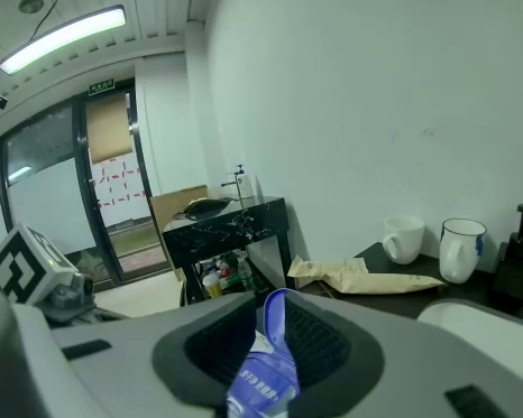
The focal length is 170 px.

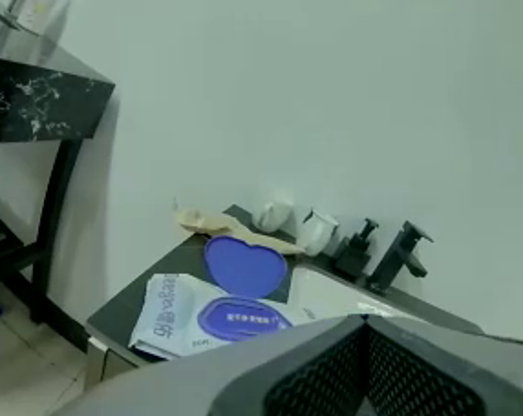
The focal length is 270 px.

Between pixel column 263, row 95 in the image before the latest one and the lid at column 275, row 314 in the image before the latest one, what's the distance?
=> Approx. 810 mm
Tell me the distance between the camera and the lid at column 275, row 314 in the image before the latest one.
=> Approx. 207 mm
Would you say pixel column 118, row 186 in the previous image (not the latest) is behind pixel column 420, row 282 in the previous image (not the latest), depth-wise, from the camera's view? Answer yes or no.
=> Yes
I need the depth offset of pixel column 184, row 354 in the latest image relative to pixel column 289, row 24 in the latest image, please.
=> Approx. -314 mm
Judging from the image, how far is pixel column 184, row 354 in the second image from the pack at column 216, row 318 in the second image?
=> Approx. 54 mm
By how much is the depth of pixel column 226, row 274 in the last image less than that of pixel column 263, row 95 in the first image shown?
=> 331 mm
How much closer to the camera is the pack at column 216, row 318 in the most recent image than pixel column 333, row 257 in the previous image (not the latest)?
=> 266 mm
